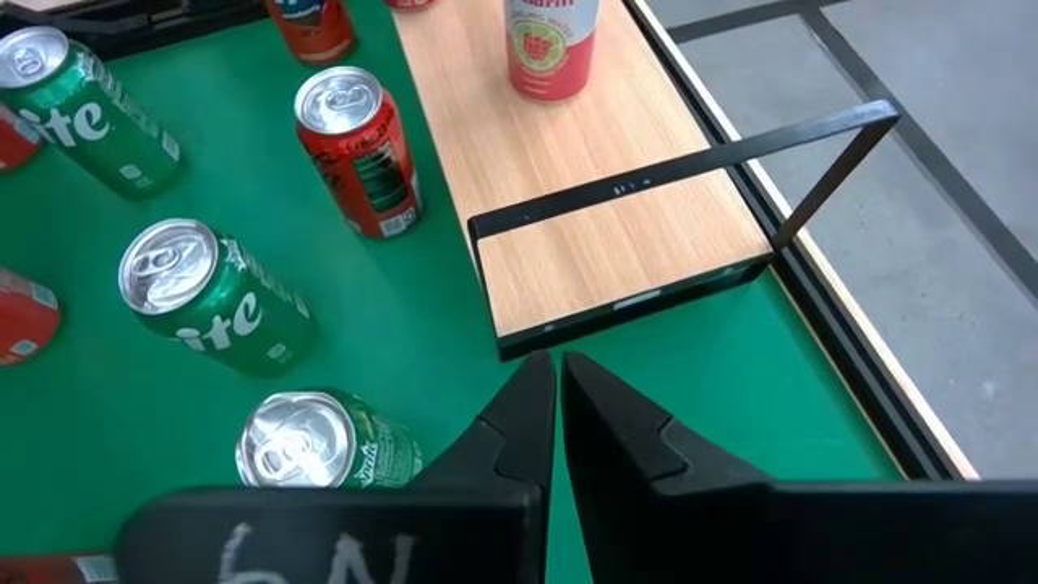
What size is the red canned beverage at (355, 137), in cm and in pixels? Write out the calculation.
True size ≈ 12.3 cm
Edges: (323, 72), (402, 230)
Apparent size = sqrt((402 - 323)^2 + (230 - 72)^2) = 177 px
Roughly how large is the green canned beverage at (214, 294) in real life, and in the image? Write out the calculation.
True size ≈ 12.9 cm
Edges: (127, 251), (312, 343)
Apparent size = sqrt((312 - 127)^2 + (343 - 251)^2) = 207 px
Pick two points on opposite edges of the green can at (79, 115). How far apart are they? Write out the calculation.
True size ≈ 6.2 cm
Edges: (55, 144), (112, 78)
Apparent size = sqrt((112 - 55)^2 + (144 - 78)^2) = 87 px
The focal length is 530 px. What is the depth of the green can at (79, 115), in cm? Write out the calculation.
Depth = focal length * true size / apparent size = 530 * 6.2 / 87 = 37.8 cm
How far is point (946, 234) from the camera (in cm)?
131.1
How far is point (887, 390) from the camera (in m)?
0.34
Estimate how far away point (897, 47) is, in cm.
158.1
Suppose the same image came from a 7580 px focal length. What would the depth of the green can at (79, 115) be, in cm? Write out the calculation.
Depth = focal length * true size / apparent size = 7580 * 6.2 / 87 = 540.2 cm
